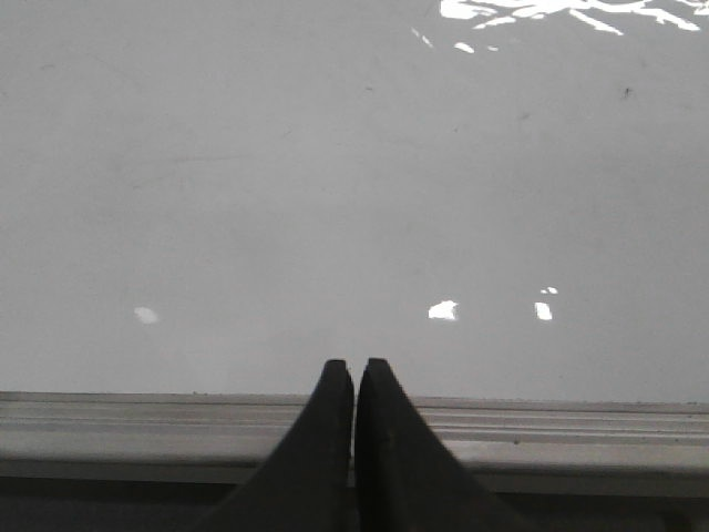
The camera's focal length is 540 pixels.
1. Does the gap between the lens and the surface at (212,399) exceed 3 inches? Answer yes or no.
Yes.
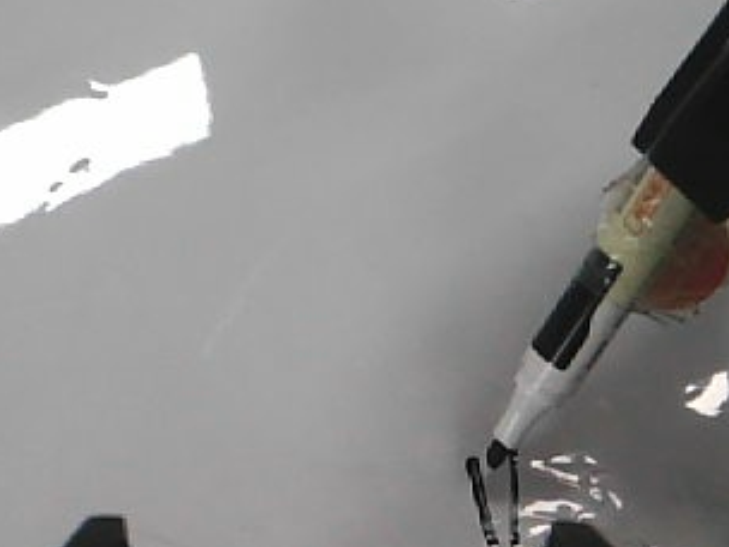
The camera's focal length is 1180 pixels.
2. Does the gap between the lens and the surface at (238,485) exceed 20 inches? Answer yes or no.
No.
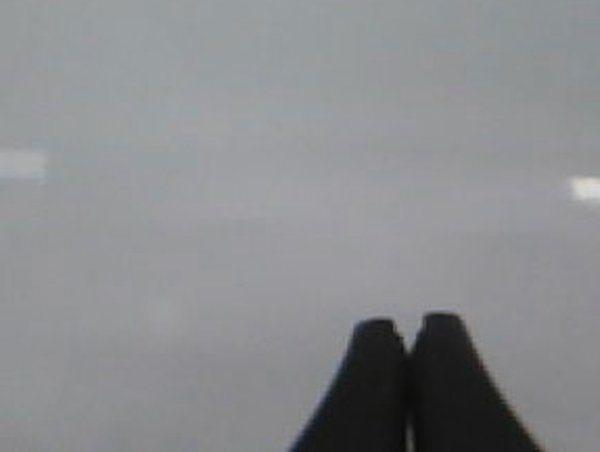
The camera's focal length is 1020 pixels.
3. Does the gap between the lens and the surface at (191,312) exceed 20 inches? Answer yes or no.
No.
